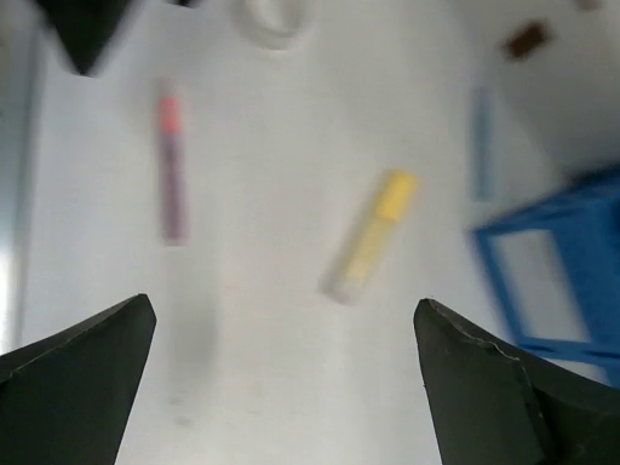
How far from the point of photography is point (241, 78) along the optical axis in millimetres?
366

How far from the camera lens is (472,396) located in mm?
101

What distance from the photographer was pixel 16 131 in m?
0.314

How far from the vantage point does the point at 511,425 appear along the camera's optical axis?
82 millimetres

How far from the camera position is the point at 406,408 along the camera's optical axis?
365 millimetres

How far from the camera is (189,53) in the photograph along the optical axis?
356 mm

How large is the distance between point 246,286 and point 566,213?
0.227 metres

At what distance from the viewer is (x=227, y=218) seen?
34.4 centimetres

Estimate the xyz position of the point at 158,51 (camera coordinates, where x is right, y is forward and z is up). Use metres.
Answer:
(-0.111, 0.348, 0.131)

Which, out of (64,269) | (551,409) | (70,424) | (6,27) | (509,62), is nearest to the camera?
(551,409)

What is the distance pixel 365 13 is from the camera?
0.412 m

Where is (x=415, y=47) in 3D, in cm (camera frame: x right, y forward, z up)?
(9.3, 42.4, 16.1)

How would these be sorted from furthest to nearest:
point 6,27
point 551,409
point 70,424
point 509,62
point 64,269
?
1. point 509,62
2. point 6,27
3. point 64,269
4. point 70,424
5. point 551,409

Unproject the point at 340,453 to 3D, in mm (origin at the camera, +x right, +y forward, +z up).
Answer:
(23, 342, -164)

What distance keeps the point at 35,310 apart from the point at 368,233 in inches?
9.33

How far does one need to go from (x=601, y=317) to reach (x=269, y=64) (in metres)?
0.306

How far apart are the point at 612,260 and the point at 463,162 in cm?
15.1

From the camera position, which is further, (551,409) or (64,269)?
(64,269)

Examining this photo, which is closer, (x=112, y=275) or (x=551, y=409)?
(x=551, y=409)

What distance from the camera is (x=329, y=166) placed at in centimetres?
37.8

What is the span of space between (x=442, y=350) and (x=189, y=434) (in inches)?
9.60

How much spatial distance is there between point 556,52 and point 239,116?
0.870ft
